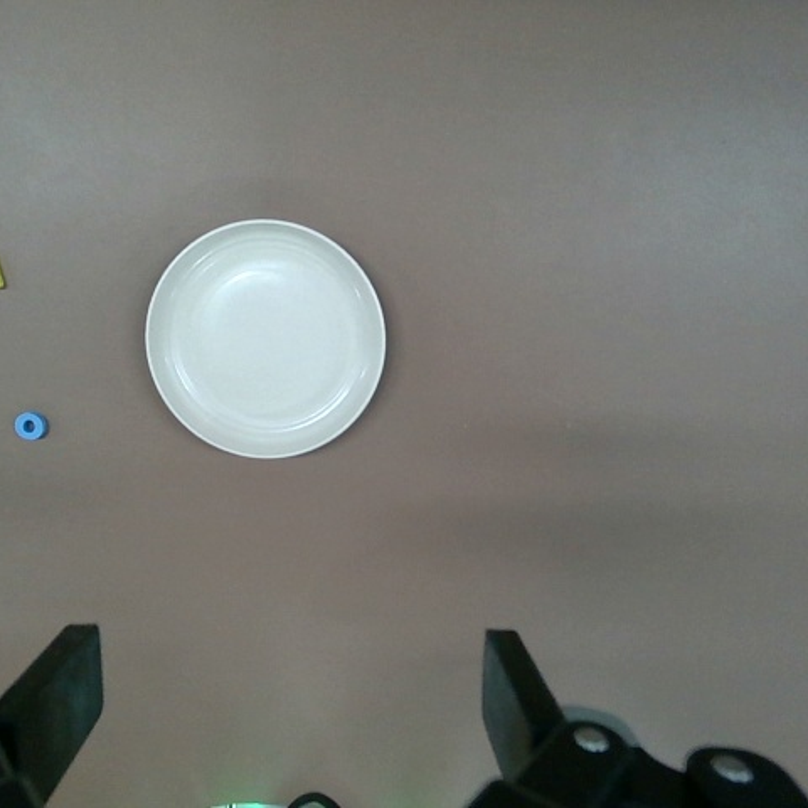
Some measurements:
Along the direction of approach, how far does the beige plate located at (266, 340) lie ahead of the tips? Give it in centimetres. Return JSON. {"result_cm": 40.6}
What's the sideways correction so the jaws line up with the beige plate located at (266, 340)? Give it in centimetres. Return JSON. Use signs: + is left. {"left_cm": 4.9}
